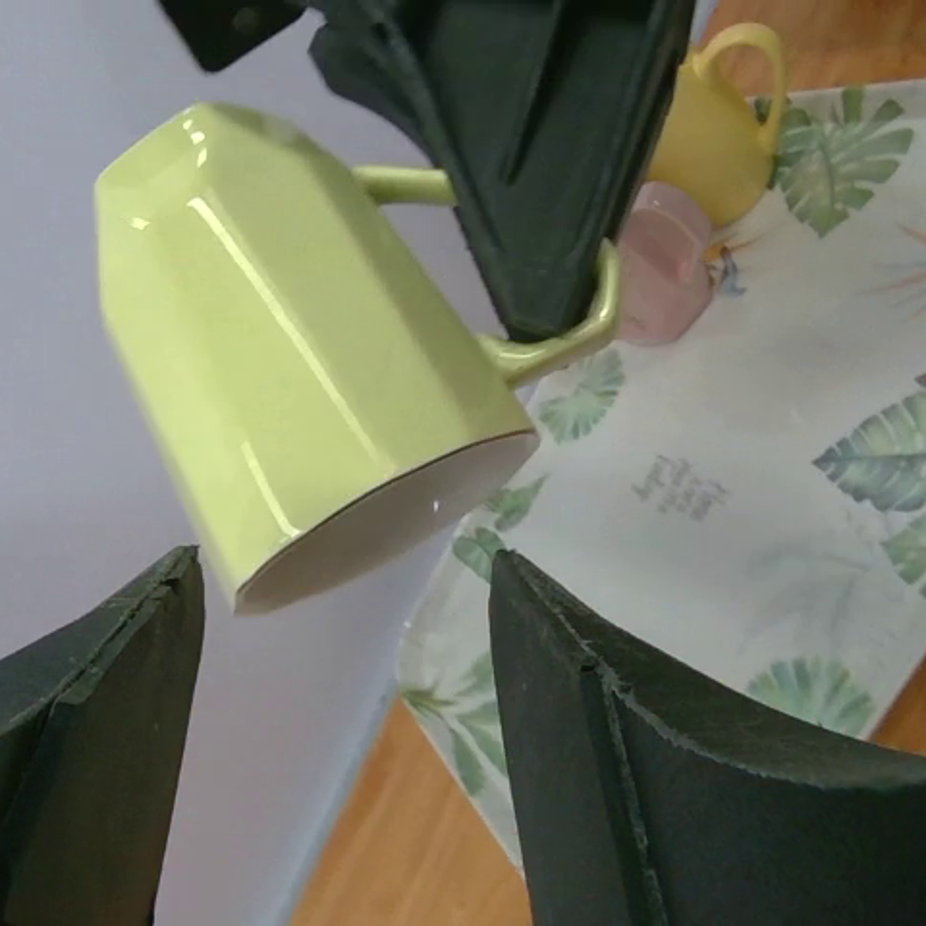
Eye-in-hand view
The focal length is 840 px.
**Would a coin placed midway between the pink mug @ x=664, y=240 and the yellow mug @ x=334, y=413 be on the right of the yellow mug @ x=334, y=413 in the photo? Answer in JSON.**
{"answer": "yes"}

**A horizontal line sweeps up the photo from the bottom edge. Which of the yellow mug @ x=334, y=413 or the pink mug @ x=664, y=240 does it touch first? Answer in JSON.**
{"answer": "the yellow mug"}

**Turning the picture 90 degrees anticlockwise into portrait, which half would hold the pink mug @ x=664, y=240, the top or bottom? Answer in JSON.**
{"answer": "top"}

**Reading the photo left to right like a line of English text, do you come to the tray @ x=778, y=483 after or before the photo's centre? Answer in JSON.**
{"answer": "after"}

